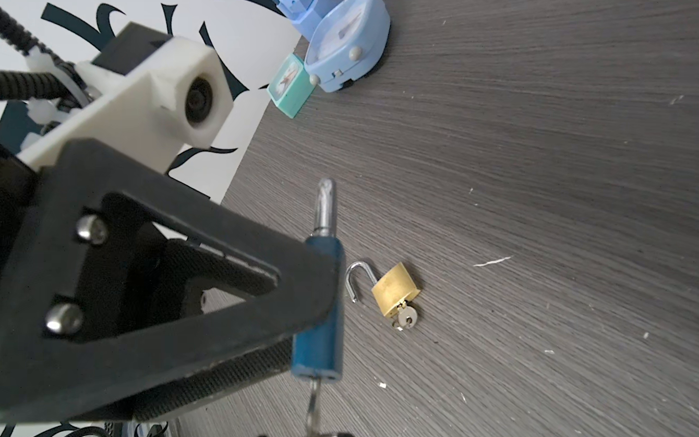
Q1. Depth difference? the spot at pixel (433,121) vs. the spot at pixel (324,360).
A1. 24.4 cm more distance.

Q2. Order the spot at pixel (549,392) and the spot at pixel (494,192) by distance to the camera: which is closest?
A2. It's the spot at pixel (549,392).

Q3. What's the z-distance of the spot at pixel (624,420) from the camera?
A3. About 18.2 cm.

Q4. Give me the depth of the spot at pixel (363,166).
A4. That's 36.9 cm.

